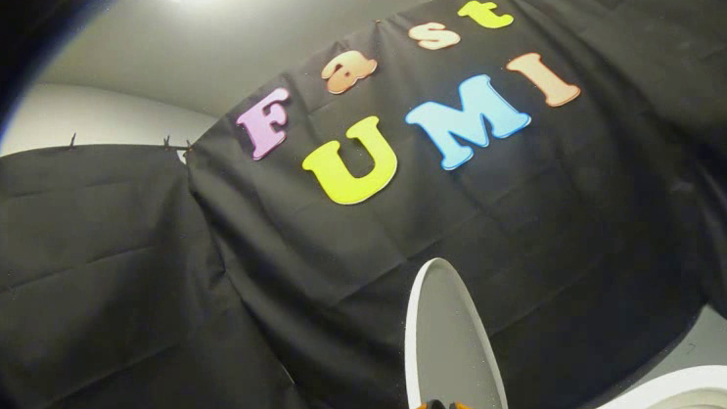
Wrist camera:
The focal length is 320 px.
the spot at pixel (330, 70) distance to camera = 1.253 m
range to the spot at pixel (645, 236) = 0.830 m
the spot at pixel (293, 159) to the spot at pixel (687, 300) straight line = 1.705 m
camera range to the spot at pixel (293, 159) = 1.192 m
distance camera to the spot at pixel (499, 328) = 0.901 m
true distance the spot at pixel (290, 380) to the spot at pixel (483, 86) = 1.427 m
